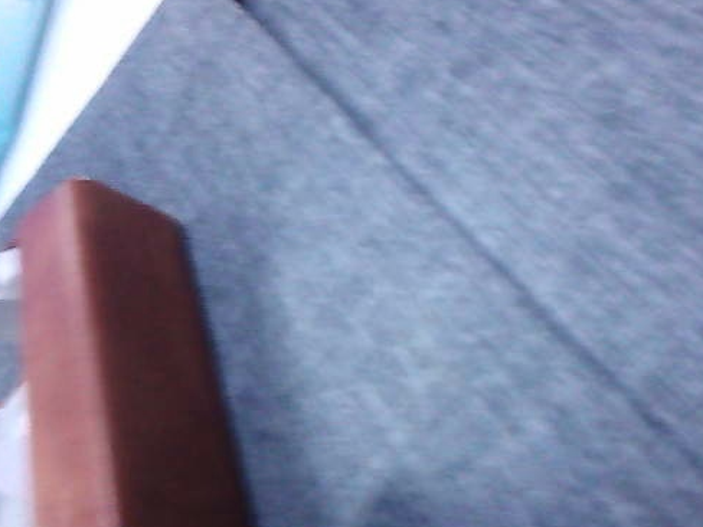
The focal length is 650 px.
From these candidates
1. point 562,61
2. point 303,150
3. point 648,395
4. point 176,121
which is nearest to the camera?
point 648,395

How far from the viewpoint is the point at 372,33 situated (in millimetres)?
141

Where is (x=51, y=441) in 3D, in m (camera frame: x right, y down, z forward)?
(-0.054, 0.032, 0.118)

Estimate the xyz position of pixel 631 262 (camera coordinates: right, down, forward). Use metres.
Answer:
(0.041, 0.000, 0.096)

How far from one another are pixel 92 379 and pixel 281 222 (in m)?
0.05

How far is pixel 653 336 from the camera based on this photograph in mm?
92

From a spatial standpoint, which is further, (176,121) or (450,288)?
(176,121)

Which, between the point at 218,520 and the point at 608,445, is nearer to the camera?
the point at 608,445

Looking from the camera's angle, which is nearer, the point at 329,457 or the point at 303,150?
the point at 329,457

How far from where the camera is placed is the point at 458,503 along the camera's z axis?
0.331ft

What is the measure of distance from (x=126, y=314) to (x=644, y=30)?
0.11 meters

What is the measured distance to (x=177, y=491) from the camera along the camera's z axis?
113 mm

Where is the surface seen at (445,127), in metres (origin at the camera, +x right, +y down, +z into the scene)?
(0.018, -0.025, 0.123)

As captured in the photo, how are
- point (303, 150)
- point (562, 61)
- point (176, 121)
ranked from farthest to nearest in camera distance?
point (176, 121)
point (303, 150)
point (562, 61)

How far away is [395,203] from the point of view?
0.12 m

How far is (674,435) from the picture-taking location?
0.09m

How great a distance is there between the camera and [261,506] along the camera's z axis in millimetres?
123

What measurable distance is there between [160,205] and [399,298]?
0.08m

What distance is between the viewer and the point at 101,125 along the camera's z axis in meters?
0.20

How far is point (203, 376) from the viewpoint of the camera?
0.14 meters

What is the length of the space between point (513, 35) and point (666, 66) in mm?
28

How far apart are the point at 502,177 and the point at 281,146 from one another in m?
0.06

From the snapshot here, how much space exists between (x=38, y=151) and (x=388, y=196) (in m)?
0.21
